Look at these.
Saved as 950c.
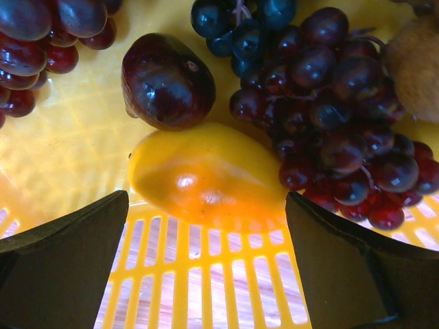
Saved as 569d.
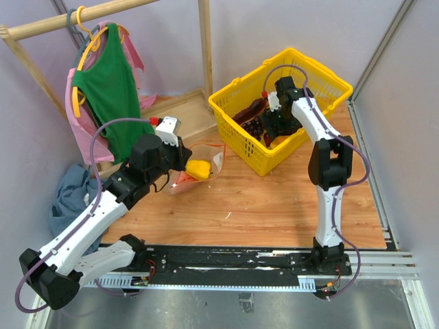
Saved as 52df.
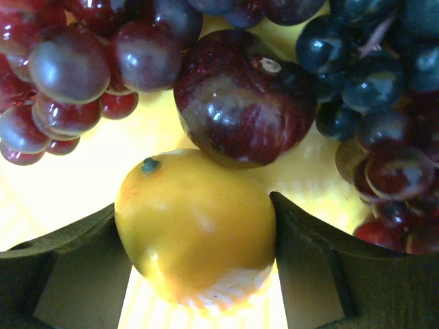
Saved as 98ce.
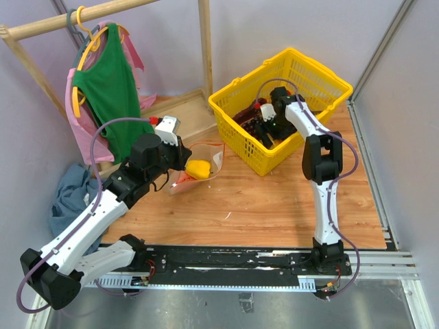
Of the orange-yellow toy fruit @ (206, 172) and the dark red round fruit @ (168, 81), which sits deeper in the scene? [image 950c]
The orange-yellow toy fruit
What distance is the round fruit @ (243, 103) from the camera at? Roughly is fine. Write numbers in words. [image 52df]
Eighty-five millimetres
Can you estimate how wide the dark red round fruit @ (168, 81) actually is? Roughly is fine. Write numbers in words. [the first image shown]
Forty-eight millimetres
